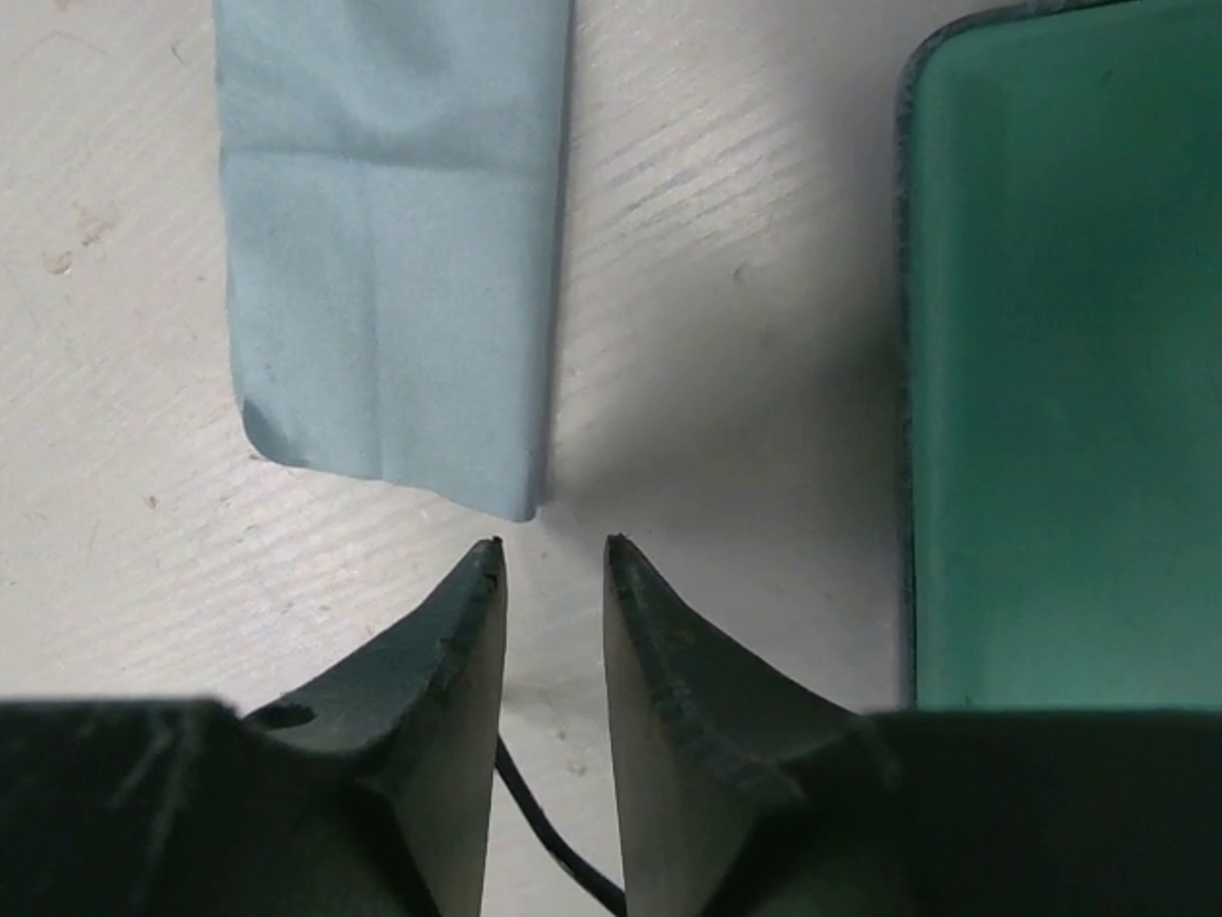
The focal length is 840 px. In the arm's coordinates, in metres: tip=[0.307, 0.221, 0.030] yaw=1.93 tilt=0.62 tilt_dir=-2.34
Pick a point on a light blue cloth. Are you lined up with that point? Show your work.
Light blue cloth: pixel (391, 86)
Going straight down, the gripper lands at: (570, 519)
Error right in the image ~ -0.031 m
Error up in the image ~ 0.079 m
Image right, in the arm's axes = (cos(yaw), sin(yaw)) = (cos(1.93), sin(1.93)) = (-0.352, 0.936)
Image up, in the arm's axes = (-sin(yaw), cos(yaw)) = (-0.936, -0.352)
Move = error right * image right + error up * image up = -0.031 * (-0.352, 0.936) + 0.079 * (-0.936, -0.352) = (-0.063, -0.057) m
New position = tip + move = (0.307, 0.221) + (-0.063, -0.057) = (0.244, 0.164) m
Distance to move = sqrt((-0.063)**2 + (-0.057)**2) = 0.085 m
Lined up (within 0.02 m)? 0.085 >= 0.02, so no
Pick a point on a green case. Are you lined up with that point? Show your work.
Green case: pixel (1141, 124)
Going straight down, the gripper lands at: (570, 519)
Error right in the image ~ 0.084 m
Error up in the image ~ 0.070 m
Image right, in the arm's axes = (cos(yaw), sin(yaw)) = (cos(1.93), sin(1.93)) = (-0.352, 0.936)
Image up, in the arm's axes = (-sin(yaw), cos(yaw)) = (-0.936, -0.352)
Move = error right * image right + error up * image up = 0.084 * (-0.352, 0.936) + 0.070 * (-0.936, -0.352) = (-0.095, 0.054) m
New position = tip + move = (0.307, 0.221) + (-0.095, 0.054) = (0.212, 0.275) m
Distance to move = sqrt((-0.095)**2 + 0.054**2) = 0.109 m
Lined up (within 0.02 m)? 0.109 >= 0.02, so no
